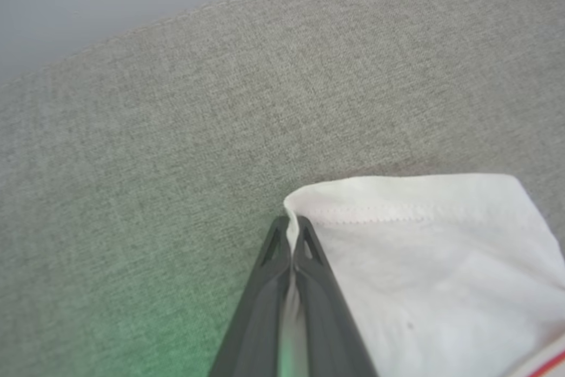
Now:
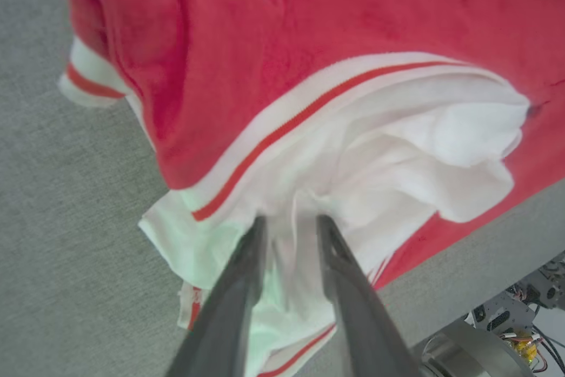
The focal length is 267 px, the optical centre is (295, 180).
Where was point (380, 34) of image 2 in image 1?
out of view
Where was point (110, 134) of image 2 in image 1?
out of view
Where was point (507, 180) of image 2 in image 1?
out of view
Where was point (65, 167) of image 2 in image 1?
out of view
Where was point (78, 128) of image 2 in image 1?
out of view
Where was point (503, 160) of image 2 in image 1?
out of view
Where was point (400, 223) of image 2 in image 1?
out of view
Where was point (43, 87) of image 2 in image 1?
out of view
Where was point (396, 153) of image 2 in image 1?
out of view
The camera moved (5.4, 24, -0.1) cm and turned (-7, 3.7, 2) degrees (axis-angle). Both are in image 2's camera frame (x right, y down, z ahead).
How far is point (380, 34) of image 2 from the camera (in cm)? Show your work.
Match in image 1: out of view, so can't triangulate
Estimated depth ≈ 11.6 cm
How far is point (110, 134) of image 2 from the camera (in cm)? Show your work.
Match in image 1: out of view, so can't triangulate
Estimated depth ≈ 11.2 cm
